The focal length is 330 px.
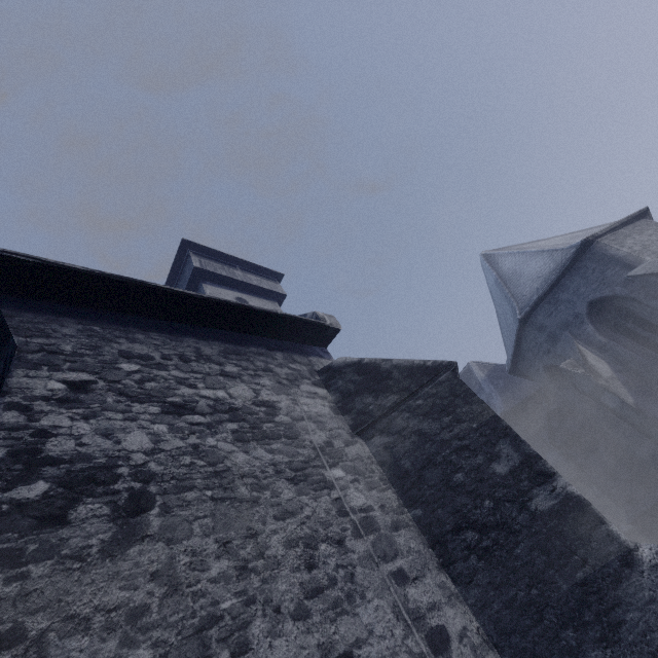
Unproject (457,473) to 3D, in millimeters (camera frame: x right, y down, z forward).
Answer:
(1472, 1661, 3783)

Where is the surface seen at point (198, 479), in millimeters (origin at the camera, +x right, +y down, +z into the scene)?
(-1133, 1313, 2867)

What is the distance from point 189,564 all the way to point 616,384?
33.6ft

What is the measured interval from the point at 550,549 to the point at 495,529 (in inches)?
18.7

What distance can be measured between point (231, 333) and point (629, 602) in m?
5.20

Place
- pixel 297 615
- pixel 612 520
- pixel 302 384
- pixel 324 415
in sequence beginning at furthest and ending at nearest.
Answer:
pixel 612 520 > pixel 302 384 > pixel 324 415 > pixel 297 615

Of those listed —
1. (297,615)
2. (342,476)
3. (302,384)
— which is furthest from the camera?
(302,384)

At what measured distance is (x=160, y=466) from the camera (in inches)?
110

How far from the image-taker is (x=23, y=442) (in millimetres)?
2438

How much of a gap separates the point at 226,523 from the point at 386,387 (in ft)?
9.05

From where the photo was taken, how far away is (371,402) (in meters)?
4.69

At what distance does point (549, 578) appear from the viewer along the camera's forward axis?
302 centimetres

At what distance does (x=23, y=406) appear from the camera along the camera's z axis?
105 inches

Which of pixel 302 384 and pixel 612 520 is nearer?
pixel 302 384

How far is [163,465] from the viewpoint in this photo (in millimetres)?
2820

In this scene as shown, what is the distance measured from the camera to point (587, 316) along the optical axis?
958cm

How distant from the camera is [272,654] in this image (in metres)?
2.12

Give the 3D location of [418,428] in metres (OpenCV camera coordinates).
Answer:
(1.17, 1.29, 4.26)

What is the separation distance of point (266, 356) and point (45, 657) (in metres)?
3.67

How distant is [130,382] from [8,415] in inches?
37.3

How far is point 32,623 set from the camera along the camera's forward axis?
5.71ft
